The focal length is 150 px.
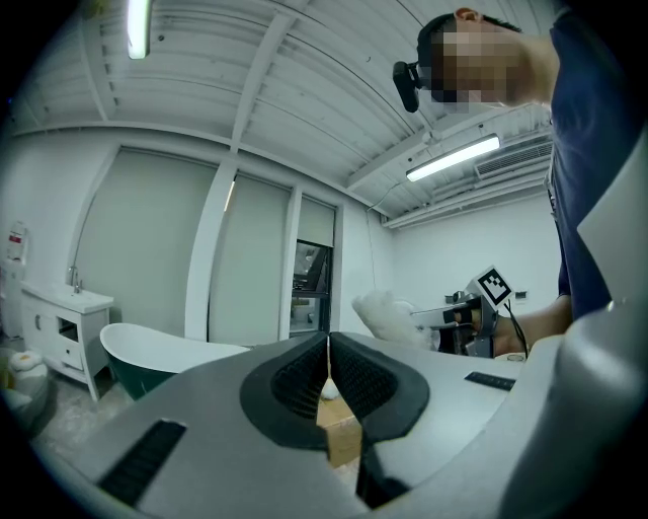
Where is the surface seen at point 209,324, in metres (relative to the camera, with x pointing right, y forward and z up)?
(-1.222, 1.308, -0.688)

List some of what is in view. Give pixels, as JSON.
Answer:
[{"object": "duster", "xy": [385, 316]}]

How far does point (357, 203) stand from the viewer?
2674mm

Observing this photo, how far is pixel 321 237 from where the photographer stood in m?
2.34

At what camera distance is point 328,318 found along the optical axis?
228.8cm

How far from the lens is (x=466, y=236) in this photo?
82.48 inches

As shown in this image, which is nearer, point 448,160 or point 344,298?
point 448,160

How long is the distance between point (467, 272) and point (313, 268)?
258.4 cm

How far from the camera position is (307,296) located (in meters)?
2.19

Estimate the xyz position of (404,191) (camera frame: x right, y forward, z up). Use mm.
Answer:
(1396, 2394, 1211)

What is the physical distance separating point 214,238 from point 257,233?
1.708ft

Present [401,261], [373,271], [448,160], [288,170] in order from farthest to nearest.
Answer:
[401,261], [373,271], [288,170], [448,160]

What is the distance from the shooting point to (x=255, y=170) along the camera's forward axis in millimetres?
1707

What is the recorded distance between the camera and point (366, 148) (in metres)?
1.66

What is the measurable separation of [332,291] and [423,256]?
1910 millimetres

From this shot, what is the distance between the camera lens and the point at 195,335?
1.12 m

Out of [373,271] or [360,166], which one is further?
[373,271]

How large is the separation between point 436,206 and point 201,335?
3.63 meters
